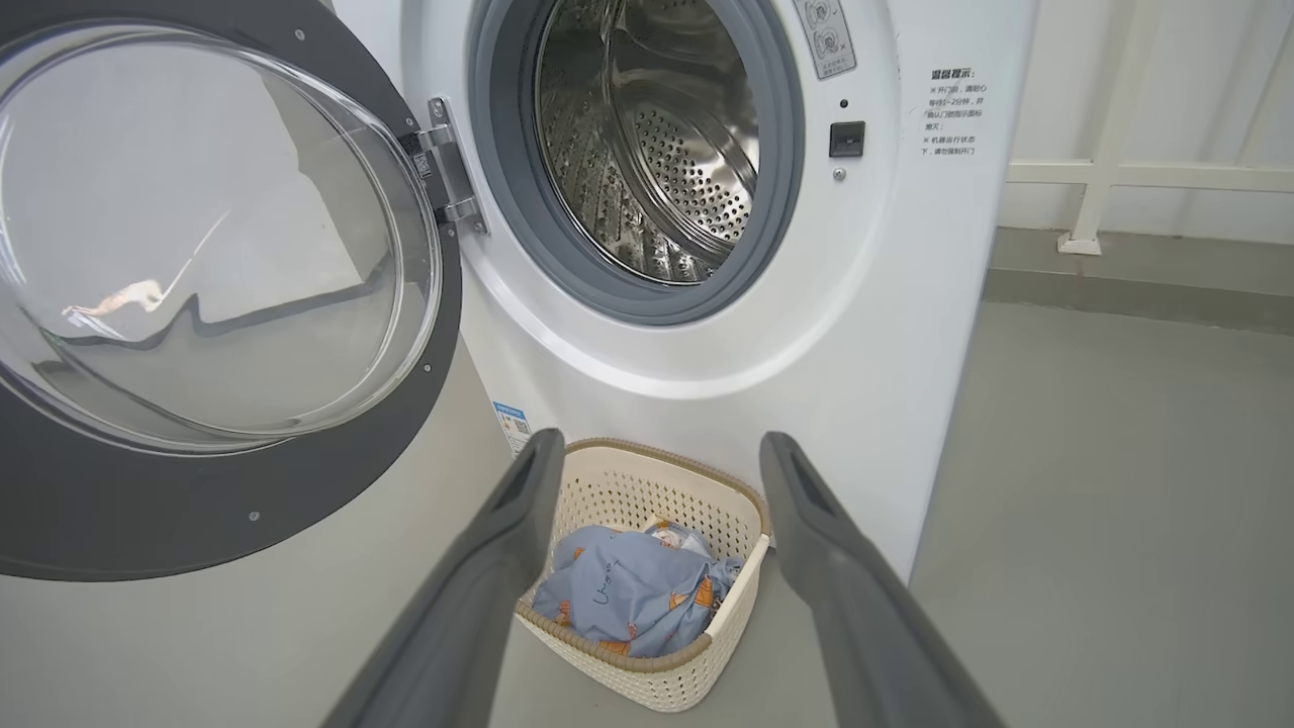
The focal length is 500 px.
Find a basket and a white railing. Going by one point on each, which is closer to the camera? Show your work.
Basket: at (631, 483), depth ≈ 60.3 cm
White railing: at (1103, 173), depth ≈ 82.6 cm
Depths: 60.3 < 82.6
Closer: basket
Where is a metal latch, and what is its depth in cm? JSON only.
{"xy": [438, 155], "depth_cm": 48.1}
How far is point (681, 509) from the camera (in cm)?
56.8
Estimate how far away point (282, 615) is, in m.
0.61
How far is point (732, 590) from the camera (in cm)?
38.7
